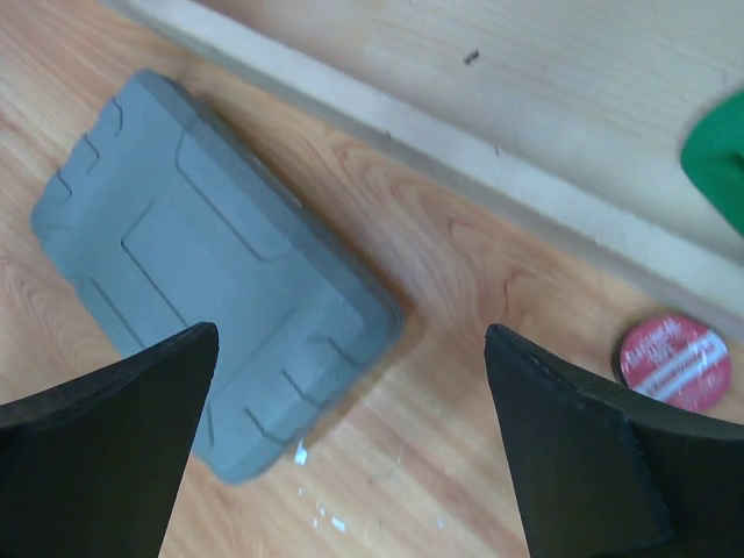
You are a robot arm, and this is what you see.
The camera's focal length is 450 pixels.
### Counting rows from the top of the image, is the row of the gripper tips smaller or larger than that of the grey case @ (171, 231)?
larger

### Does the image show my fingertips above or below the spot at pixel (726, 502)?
above

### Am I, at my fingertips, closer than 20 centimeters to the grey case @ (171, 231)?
yes

